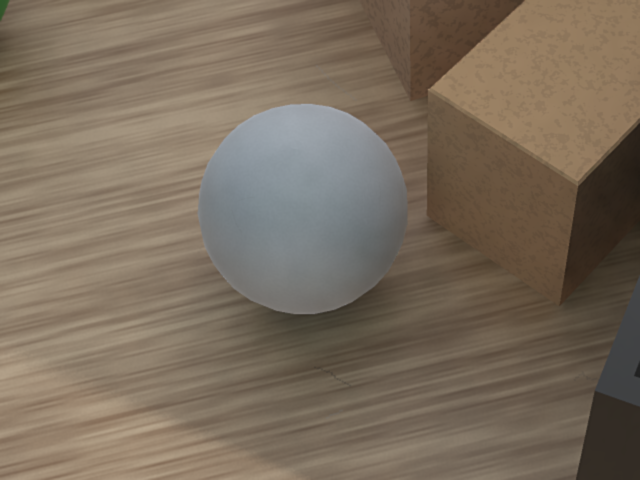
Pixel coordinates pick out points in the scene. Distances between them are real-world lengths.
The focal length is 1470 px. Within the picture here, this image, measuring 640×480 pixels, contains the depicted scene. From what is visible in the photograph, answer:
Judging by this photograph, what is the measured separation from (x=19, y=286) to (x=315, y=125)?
0.405ft

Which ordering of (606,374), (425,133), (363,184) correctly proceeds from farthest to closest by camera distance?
(425,133)
(363,184)
(606,374)

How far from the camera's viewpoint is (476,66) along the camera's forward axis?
17.76 inches

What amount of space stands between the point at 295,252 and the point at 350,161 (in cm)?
3.2

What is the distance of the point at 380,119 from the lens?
52.9cm

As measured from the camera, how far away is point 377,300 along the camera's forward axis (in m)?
0.486

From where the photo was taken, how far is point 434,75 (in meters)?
0.525

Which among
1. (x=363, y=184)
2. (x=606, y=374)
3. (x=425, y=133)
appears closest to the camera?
(x=606, y=374)

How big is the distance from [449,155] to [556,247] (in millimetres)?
44

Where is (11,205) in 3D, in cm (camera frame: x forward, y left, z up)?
(51.6, 10.8, 1.2)

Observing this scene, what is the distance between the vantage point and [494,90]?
44.5 cm

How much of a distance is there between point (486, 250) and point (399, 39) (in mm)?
84

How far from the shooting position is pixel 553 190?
43.6 cm

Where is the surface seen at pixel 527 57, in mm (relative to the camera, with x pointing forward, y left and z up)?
(452, -64, 56)

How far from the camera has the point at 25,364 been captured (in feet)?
1.574

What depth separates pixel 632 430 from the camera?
13.24 inches

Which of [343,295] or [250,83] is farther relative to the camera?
[250,83]

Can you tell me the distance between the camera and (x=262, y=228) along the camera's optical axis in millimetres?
437

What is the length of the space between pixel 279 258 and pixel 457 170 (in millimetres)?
69

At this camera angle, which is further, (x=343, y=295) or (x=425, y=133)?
(x=425, y=133)

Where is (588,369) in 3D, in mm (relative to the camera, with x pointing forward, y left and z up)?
(468, -85, -41)

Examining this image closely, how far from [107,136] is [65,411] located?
111mm
